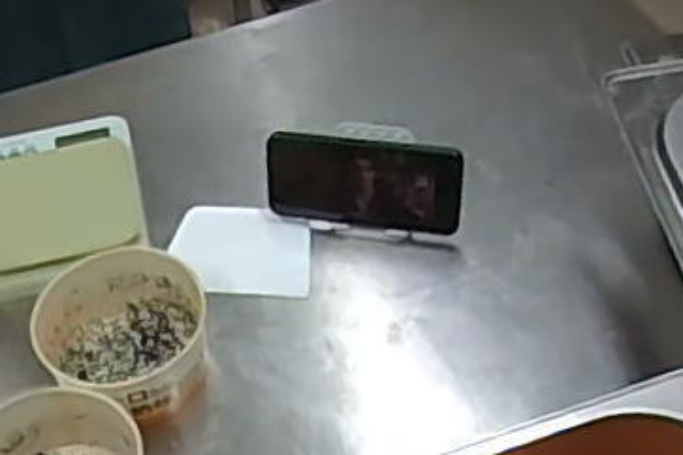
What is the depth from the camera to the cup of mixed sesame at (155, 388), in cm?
79.8
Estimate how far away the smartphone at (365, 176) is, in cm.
87.1
